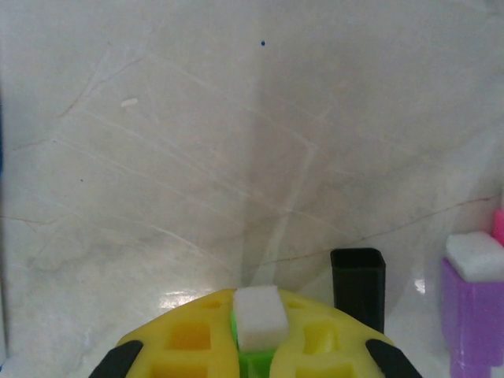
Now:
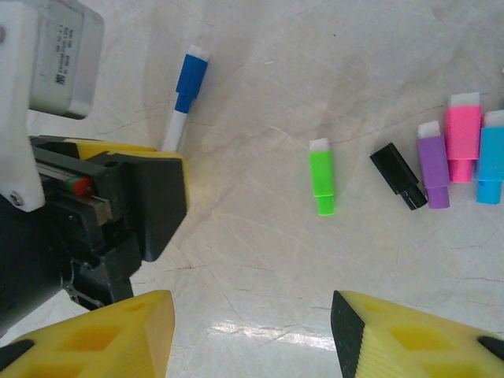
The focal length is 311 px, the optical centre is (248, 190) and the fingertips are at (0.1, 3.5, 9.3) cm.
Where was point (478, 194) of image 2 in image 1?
out of view
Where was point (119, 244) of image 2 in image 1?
out of view
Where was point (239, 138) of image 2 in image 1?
[101, 247]
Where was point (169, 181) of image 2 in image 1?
out of view
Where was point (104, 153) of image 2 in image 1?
out of view
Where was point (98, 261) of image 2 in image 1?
out of view
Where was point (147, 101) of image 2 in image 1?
out of view
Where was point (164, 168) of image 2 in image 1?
out of view
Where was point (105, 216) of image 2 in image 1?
out of view
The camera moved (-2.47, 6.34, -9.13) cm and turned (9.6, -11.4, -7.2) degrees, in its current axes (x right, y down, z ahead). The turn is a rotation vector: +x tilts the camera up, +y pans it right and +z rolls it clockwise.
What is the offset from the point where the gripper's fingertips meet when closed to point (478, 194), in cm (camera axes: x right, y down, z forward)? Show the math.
Match in image 1: out of view, so can't triangulate
Depth by eye ≈ 14.3 cm
Right of the camera = (x - centre x) · depth / focal length = (478 - 248) · 14.3 / 311 = 10.6 cm
Down from the camera = (y - centre y) · depth / focal length = (194 - 190) · 14.3 / 311 = 0.2 cm
From the fingertips = (right, down, depth) - fingertips = (10.6, 0.2, 14.3) - (0.1, 3.5, 9.3) = (10.5, -3.3, 5.0) cm
Is that point where the fingertips would close? no
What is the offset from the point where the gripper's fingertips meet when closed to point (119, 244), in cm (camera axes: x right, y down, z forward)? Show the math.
Match in image 1: out of view, so can't triangulate
Depth by eye ≈ 12.5 cm
Right of the camera = (x - centre x) · depth / focal length = (119 - 248) · 12.5 / 311 = -5.2 cm
Down from the camera = (y - centre y) · depth / focal length = (244 - 190) · 12.5 / 311 = 2.2 cm
From the fingertips = (right, down, depth) - fingertips = (-5.2, 2.2, 12.5) - (0.1, 3.5, 9.3) = (-5.3, -1.3, 3.2) cm
Is that point where the fingertips would close? no
